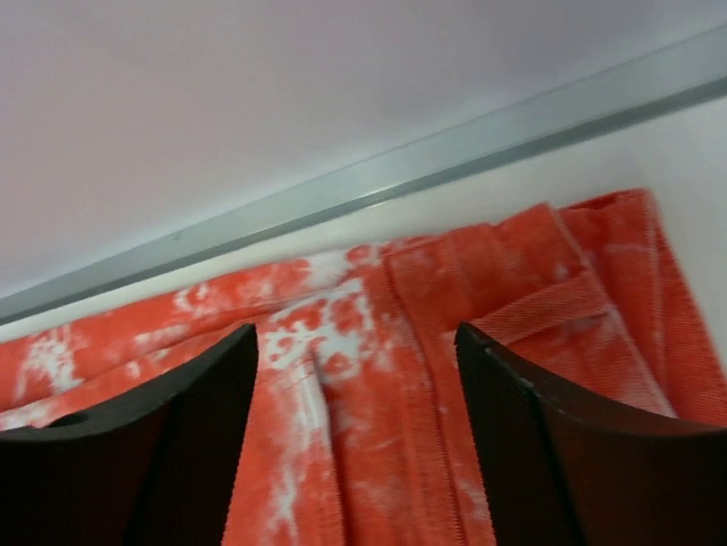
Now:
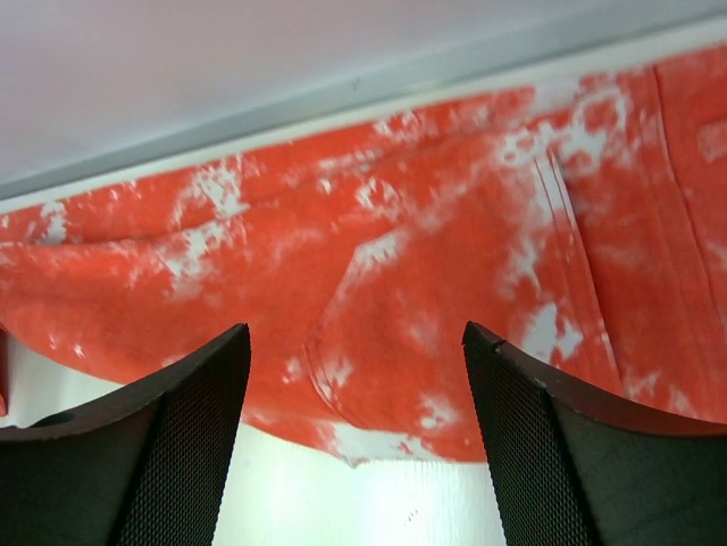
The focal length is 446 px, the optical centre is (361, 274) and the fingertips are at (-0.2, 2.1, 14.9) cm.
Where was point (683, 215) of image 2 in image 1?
[437, 441]
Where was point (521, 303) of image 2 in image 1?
out of view
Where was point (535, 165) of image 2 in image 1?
[296, 371]
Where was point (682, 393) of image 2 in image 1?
out of view
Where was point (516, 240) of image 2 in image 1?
[278, 470]
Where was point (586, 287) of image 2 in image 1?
[337, 542]
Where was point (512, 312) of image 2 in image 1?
out of view
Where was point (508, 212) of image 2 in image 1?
[272, 429]
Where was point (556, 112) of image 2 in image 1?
[314, 302]
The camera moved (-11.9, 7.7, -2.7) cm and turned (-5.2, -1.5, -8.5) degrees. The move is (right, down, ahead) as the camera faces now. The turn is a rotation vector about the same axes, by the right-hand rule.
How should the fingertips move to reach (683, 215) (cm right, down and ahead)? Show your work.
Match in image 1: (437, 441)
Lens distortion: small
With the camera's turn undone = (437, 441) rotated by (5.2, 1.5, 8.5) degrees = (425, 407)
Parallax in x = 425 − 683 = -258 px
Pixels from centre = 425 − 361 = 64 px
Depth = (focal length × move right − pixels from centre × move ahead) ÷ parallax = (446 × (-11.9) − 64 × (-2.7)) ÷ (-258) = (-5307.4 − (-172.8)) ÷ (-258) = -5134.6 ÷ (-258) = 19.9 cm
Right of the camera ≈ 14.6 cm
Down from the camera ≈ -2.6 cm
Offset = (right, down, depth) − fingertips = (14.6, -2.6, 19.9) − (-0.2, 2.1, 14.9) = (14.8, -4.7, 5.0) cm
Would closing now pinch that exact spot? no
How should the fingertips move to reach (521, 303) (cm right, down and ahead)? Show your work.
Match in image 1: out of view, so can't triangulate
Depth by eye ≈ 21.2 cm
Right of the camera = (x − centre x) × depth ÷ focal length = (521 − 361) × 21.2 ÷ 446 = 7.6 cm
Down from the camera = (y − centre y) × depth ÷ focal length = (303 − 274) × 21.2 ÷ 446 = 1.4 cm
Offset = (right, down, depth) − fingertips = (7.6, 1.4, 21.2) − (-0.2, 2.1, 14.9) = (7.8, -0.7, 6.3) cm
Would closing now pinch that exact spot? no
